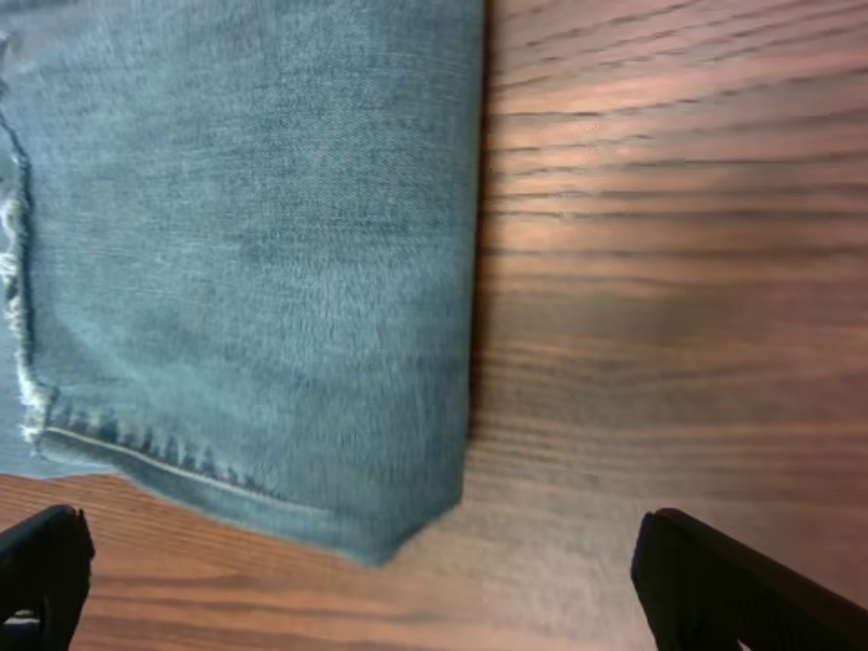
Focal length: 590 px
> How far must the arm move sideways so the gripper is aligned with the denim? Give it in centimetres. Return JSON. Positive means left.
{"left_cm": 5.4}
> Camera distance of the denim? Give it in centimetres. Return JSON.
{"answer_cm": 18.4}
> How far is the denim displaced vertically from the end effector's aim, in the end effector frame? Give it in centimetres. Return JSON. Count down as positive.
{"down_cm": -4.1}
